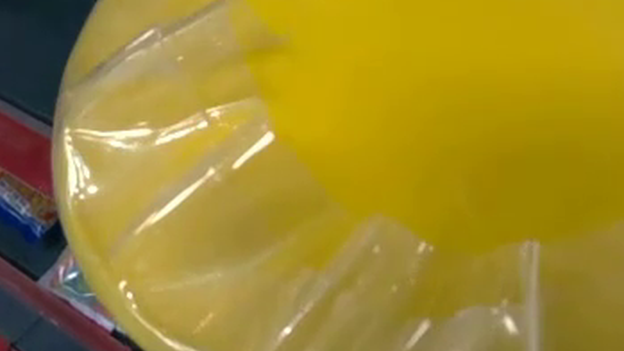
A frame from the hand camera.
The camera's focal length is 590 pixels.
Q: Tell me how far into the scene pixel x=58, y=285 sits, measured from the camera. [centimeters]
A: Estimated at 74 cm.
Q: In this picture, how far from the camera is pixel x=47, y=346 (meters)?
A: Close to 1.10 m.
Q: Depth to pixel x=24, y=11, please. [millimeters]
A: That's 434 mm.
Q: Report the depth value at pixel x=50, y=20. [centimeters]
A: Looks like 43 cm.
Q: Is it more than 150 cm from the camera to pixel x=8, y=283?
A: nope
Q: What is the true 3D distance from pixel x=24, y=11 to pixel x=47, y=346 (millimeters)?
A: 859 mm or so.
